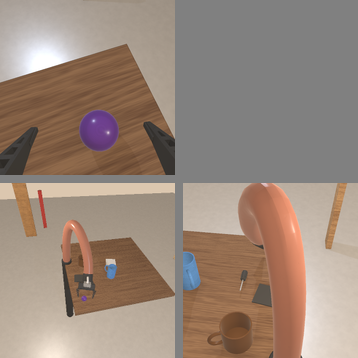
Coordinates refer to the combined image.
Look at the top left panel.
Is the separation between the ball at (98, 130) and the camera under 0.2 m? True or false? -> True.
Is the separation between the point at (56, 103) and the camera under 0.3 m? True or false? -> True.
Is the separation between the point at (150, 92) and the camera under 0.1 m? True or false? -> False.
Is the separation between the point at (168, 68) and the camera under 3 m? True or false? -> True.
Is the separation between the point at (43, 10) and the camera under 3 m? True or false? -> True.
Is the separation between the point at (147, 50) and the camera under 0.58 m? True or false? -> False.
